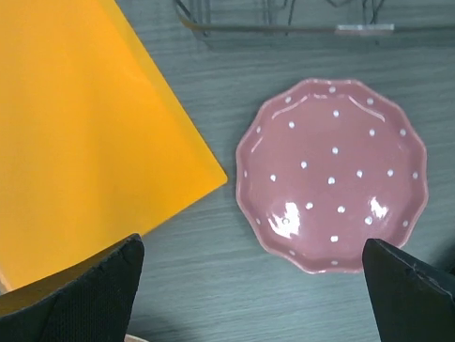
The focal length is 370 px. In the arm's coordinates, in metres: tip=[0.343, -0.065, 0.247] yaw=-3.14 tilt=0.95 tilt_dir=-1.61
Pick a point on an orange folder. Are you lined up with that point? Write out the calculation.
Orange folder: at (57, 128)
Where the gripper would land if it went straight down: (246, 230)
Error right in the picture ≈ -0.190 m
Error up in the picture ≈ 0.103 m
Picture right, in the arm's axes = (cos(yaw), sin(yaw)) = (cos(-3.14), sin(-3.14)) = (-1.000, -0.002)
Picture up, in the arm's axes = (-sin(yaw), cos(yaw)) = (0.002, -1.000)
Move = error right × picture right + error up × picture up = -0.190 × (-1.000, -0.002) + 0.103 × (0.002, -1.000) = (0.190, -0.103) m
Target = tip + move = (0.343, -0.065) + (0.190, -0.103) = (0.533, -0.168) m
Distance to move = √(0.190² + (-0.103)²) = 0.216 m
Lined up (within 0.02 m)? 0.216 ≥ 0.02, so no
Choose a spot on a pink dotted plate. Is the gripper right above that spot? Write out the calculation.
Pink dotted plate: at (331, 176)
Where the gripper would land if it went straight down: (246, 230)
Error right in the picture ≈ 0.088 m
Error up in the picture ≈ 0.056 m
Picture right, in the arm's axes = (cos(yaw), sin(yaw)) = (cos(-3.14), sin(-3.14)) = (-1.000, -0.002)
Picture up, in the arm's axes = (-sin(yaw), cos(yaw)) = (0.002, -1.000)
Move = error right × picture right + error up × picture up = 0.088 × (-1.000, -0.002) + 0.056 × (0.002, -1.000) = (-0.088, -0.056) m
Target = tip + move = (0.343, -0.065) + (-0.088, -0.056) = (0.255, -0.121) m
Distance to move = √((-0.088)² + (-0.056)²) = 0.104 m
Lined up (within 0.02 m)? 0.104 ≥ 0.02, so no
